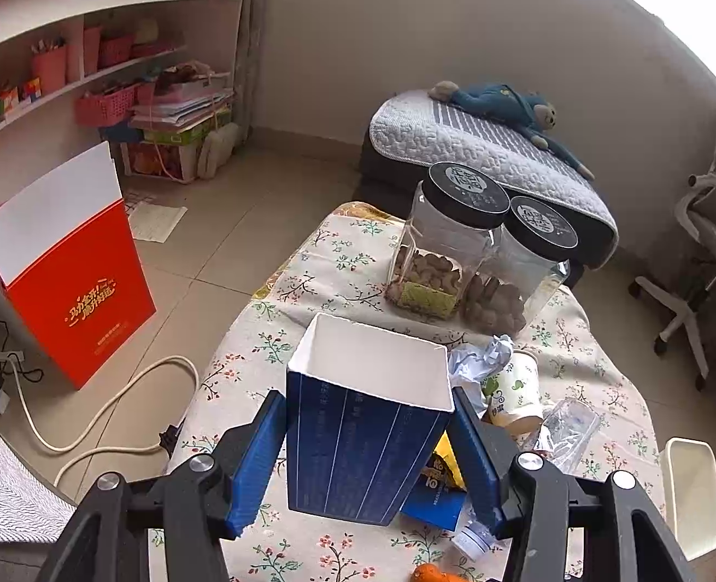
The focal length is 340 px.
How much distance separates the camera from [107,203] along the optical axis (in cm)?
41.3

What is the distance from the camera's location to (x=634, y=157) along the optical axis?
92.0cm

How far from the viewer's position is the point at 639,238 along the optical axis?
1130 mm

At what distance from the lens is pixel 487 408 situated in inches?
11.65

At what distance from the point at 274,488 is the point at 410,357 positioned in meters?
0.203

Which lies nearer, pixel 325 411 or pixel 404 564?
pixel 325 411

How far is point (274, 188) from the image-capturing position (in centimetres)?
104.3

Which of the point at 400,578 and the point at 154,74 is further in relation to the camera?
the point at 154,74

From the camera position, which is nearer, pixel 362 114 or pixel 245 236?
pixel 245 236

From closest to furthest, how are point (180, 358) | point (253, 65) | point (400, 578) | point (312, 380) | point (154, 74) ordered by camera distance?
1. point (312, 380)
2. point (400, 578)
3. point (180, 358)
4. point (154, 74)
5. point (253, 65)

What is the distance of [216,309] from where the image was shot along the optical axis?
67.8 centimetres

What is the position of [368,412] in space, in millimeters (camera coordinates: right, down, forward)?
(3, 39, 103)

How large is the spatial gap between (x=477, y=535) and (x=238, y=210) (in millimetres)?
954

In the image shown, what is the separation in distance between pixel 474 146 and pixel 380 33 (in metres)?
0.686

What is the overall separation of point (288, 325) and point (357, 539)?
227mm

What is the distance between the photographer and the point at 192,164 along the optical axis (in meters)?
0.967

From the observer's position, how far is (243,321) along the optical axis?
35.5 centimetres

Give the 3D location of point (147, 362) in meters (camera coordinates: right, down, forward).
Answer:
(-0.410, 0.132, 0.553)

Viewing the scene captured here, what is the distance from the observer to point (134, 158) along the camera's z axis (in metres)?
0.949

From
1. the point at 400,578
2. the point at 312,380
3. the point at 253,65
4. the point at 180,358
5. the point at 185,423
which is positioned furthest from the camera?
the point at 253,65

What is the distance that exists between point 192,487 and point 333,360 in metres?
0.061

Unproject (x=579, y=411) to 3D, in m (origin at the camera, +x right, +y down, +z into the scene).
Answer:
(0.252, 0.133, 0.306)

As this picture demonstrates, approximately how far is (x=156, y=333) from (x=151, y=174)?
70.5cm
